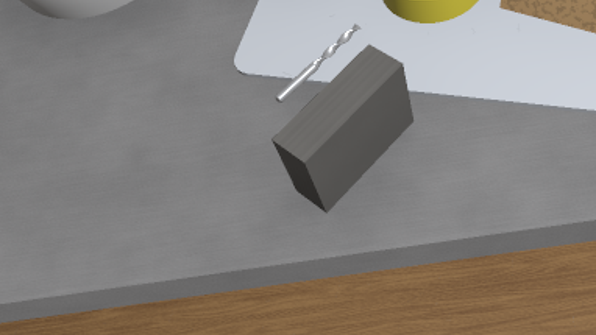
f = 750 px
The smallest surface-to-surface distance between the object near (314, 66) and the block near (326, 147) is 4.3 centimetres.
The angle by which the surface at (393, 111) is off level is 90 degrees.
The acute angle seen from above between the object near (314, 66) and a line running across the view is 44 degrees.
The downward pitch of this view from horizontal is 55 degrees.
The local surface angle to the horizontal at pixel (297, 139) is 0 degrees.
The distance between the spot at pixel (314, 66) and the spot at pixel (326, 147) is 9.1 centimetres.
